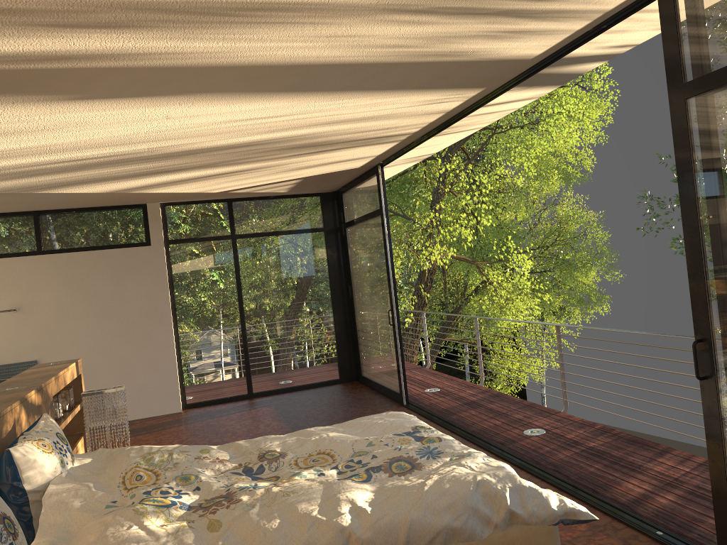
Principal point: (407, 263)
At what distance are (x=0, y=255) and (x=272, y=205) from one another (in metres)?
3.03

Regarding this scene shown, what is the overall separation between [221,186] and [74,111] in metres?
2.90

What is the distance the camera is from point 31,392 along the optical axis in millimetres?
3355

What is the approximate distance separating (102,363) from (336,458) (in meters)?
5.23

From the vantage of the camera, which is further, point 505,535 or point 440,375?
point 440,375

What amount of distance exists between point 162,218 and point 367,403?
331 centimetres

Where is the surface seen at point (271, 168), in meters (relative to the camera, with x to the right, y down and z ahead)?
(-1.06, -0.74, 4.88)

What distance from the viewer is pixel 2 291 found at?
22.4 ft

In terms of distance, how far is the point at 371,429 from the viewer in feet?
11.0

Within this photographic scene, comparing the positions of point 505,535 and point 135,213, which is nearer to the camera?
point 505,535

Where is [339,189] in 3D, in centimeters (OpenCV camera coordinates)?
(-86, -94, 798)

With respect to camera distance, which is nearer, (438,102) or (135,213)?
(438,102)

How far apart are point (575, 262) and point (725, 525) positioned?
1524 cm

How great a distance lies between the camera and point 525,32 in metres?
2.82

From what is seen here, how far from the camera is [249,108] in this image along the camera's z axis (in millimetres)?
2898

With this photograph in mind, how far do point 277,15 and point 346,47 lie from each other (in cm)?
50

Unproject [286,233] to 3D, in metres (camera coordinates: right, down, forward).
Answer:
(-1.54, -0.37, 7.97)

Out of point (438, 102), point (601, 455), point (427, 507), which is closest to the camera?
point (427, 507)

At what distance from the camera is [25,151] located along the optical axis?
2649mm

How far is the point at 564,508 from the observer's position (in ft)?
7.49

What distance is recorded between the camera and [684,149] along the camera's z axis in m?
2.58

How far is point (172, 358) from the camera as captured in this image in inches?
290

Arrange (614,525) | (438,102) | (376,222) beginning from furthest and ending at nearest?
1. (376,222)
2. (438,102)
3. (614,525)
